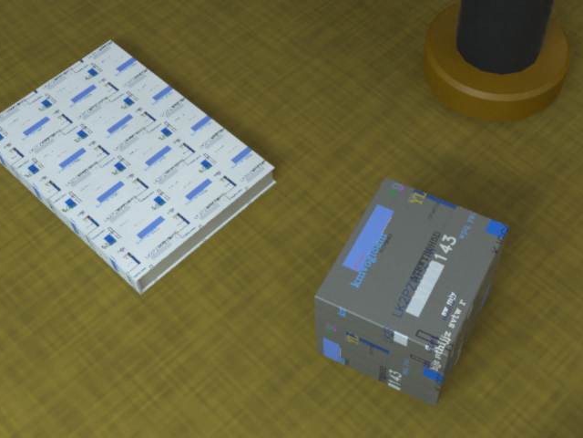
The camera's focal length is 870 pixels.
the box @ (408, 289) distance from lens - 58.0 cm
the book @ (127, 162) camera distance - 73.4 cm
deeper of the surface at (479, 272) and the surface at (105, 57) - The surface at (105, 57)
